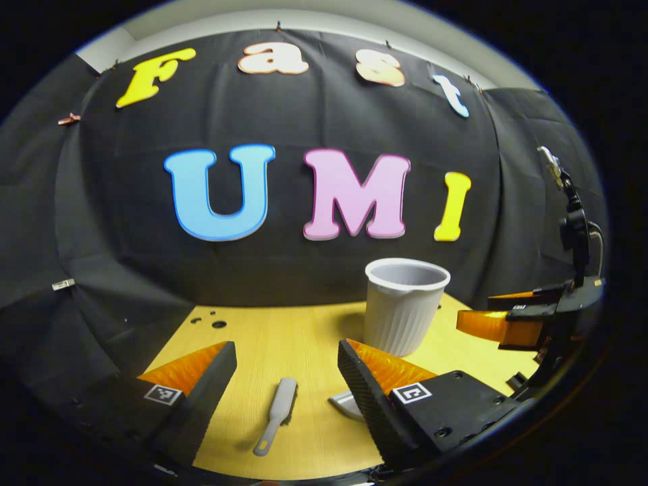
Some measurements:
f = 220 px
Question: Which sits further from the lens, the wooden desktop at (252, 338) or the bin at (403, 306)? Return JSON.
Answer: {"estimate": "wooden desktop"}

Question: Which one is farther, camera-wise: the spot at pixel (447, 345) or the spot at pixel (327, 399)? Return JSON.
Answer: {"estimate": "spot at pixel (447, 345)"}

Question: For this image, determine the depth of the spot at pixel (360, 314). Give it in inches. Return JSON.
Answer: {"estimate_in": 31}

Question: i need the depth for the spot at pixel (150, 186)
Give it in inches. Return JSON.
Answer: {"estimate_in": 21}

